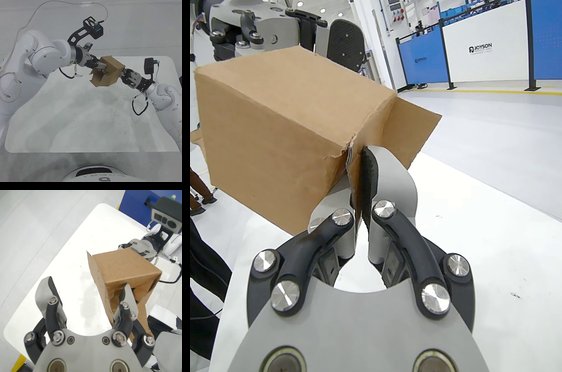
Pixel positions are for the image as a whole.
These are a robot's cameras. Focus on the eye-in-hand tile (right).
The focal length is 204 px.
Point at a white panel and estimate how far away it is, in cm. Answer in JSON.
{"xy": [481, 65], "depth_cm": 295.8}
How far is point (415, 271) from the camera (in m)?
0.063
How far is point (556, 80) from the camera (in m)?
2.270
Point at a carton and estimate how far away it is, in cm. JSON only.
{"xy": [279, 127], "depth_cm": 9.2}
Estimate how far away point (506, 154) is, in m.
1.651
